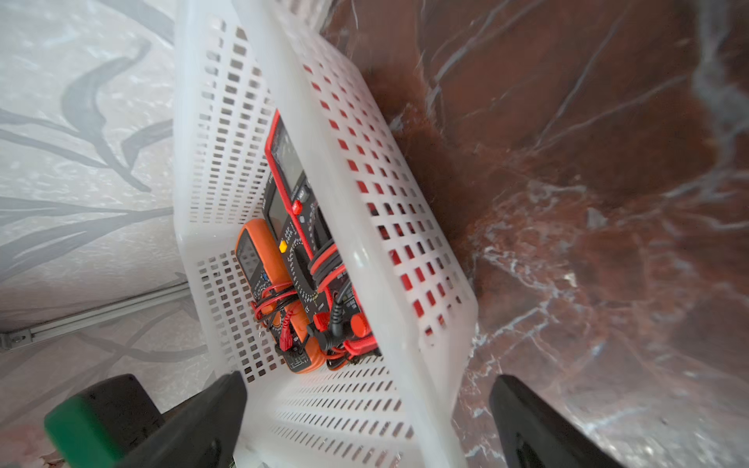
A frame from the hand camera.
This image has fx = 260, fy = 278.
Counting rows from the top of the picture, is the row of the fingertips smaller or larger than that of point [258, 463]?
smaller
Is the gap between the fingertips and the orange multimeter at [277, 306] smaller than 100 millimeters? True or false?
false
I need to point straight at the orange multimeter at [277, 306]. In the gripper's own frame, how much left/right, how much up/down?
left 96 millimeters and down 99 millimeters
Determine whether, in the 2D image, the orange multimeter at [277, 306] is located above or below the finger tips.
above
